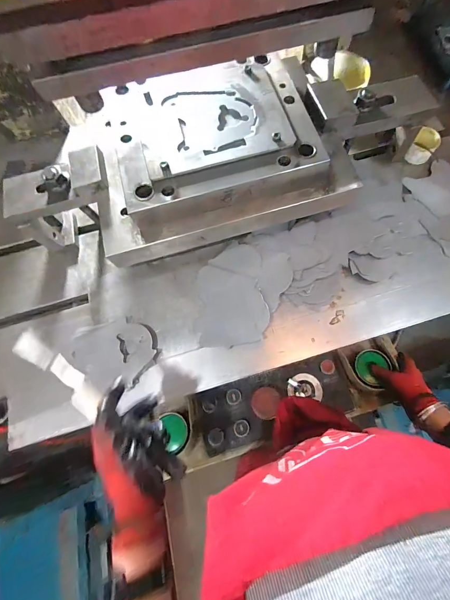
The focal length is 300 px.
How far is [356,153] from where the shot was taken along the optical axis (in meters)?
0.636

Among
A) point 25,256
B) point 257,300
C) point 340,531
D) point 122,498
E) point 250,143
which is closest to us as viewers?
point 340,531

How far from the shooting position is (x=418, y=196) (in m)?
0.610

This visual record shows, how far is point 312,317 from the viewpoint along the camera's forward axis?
571 mm

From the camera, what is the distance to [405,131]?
23.15 inches

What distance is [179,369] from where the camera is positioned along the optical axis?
575 millimetres

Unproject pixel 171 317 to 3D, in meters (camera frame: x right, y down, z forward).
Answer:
(-0.097, 0.029, 0.598)

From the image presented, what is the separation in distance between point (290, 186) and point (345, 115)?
17.6 centimetres

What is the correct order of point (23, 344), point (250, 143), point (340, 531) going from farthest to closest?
1. point (250, 143)
2. point (23, 344)
3. point (340, 531)

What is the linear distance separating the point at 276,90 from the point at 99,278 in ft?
1.606

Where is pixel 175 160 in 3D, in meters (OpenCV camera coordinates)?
(-0.074, -0.218, 0.467)

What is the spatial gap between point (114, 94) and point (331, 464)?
0.629 meters

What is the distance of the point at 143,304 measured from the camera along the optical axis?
2.002 ft

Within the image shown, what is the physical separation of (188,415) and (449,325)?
57.69 inches

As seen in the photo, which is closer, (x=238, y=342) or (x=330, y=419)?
(x=330, y=419)

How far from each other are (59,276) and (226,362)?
0.389 metres

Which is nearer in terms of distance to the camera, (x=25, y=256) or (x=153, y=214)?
(x=153, y=214)

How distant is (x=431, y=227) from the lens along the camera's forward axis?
0.581 meters

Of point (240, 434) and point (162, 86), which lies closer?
point (162, 86)

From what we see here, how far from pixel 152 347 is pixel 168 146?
348 mm

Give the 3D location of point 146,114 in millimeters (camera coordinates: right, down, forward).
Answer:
(-128, -312, 501)

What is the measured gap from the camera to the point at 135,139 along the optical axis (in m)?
0.489

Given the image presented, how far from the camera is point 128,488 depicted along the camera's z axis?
0.350 meters
